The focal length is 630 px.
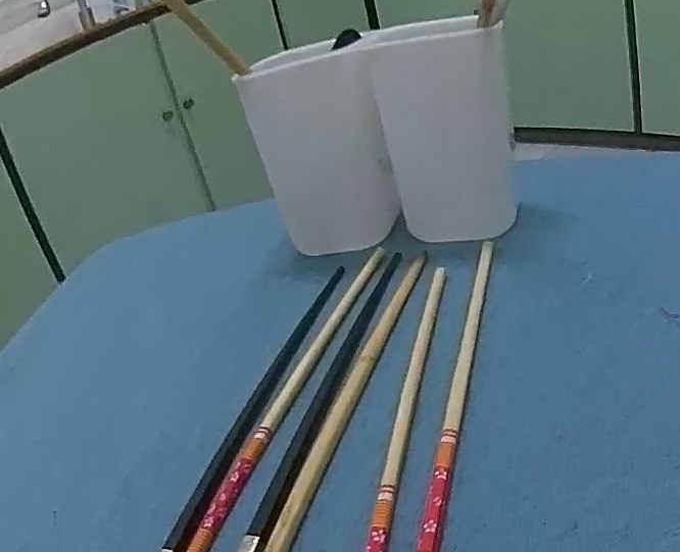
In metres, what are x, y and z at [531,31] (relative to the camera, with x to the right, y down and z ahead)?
(0.544, -0.795, 1.814)

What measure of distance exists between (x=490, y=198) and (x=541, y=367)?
12.9 centimetres

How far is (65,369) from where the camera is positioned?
38.4cm

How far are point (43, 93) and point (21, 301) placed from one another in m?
0.495

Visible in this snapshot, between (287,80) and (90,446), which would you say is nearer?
(90,446)

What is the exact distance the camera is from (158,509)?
23.8 centimetres

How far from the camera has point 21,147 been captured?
1.367 m

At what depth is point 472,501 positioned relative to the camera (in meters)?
0.192

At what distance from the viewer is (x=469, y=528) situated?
182mm

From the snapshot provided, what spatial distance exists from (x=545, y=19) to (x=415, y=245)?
1691 millimetres

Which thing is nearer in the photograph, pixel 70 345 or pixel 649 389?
pixel 649 389

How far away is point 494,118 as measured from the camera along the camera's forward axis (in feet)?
1.049

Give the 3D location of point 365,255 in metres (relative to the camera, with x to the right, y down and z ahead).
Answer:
(0.015, -0.012, 0.374)

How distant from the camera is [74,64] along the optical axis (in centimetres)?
142.4

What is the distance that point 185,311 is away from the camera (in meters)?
0.389

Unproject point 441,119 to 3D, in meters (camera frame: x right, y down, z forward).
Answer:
(0.049, -0.083, 0.320)

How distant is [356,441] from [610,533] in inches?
4.11

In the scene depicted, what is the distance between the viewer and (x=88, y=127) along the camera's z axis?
4.864ft

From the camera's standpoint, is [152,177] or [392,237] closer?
[392,237]

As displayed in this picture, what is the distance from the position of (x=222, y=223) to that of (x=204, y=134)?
130.8cm

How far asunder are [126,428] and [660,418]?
0.247 metres

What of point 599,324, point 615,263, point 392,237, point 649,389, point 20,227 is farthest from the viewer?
point 20,227

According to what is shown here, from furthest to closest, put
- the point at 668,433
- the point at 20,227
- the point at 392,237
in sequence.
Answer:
1. the point at 20,227
2. the point at 392,237
3. the point at 668,433
